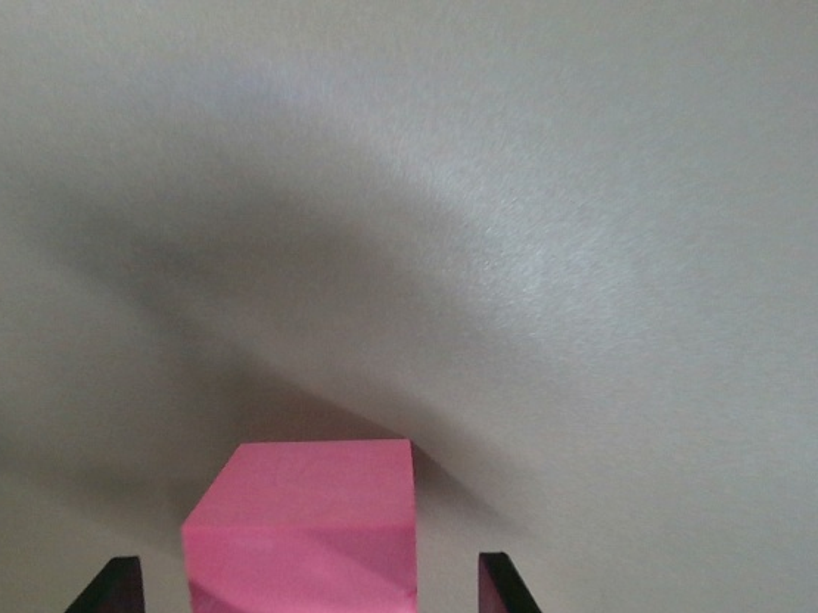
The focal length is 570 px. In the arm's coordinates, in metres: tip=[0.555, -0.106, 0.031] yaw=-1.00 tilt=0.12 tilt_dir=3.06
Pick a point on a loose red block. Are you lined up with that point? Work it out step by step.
Loose red block: at (305, 576)
Going straight down, the gripper lands at: (312, 563)
Gap right in the picture ~ 0.001 m
Gap up in the picture ~ 0.011 m, ignoring height (the point only appears below the landing spot because of the viewpoint)
Picture right, in the arm's axes = (cos(yaw), sin(yaw)) = (cos(-1.00), sin(-1.00)) = (0.540, -0.841)
Picture up, in the arm's axes = (-sin(yaw), cos(yaw)) = (0.841, 0.540)
Move = gap right * picture right + gap up * picture up = 0.001 * (0.540, -0.841) + 0.011 * (0.841, 0.540) = (0.010, 0.005) m
New position = tip + move = (0.555, -0.106) + (0.010, 0.005) = (0.565, -0.101) m
Distance to move = sqrt(0.010**2 + 0.005**2) = 0.011 m
Lined up (within 0.02 m)? 0.011 < 0.02, so yes
